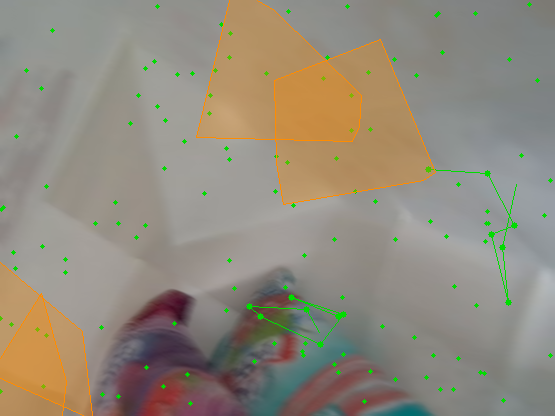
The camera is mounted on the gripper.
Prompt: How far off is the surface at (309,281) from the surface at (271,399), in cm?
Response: 7.0 centimeters

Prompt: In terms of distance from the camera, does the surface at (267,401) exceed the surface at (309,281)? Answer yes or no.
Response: No

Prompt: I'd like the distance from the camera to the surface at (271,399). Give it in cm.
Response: 12.8 centimeters

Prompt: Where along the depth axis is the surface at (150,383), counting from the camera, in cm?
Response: 12.9 centimeters

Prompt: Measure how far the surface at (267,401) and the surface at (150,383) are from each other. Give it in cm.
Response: 3.6 centimeters

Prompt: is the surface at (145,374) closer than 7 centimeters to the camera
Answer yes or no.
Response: No

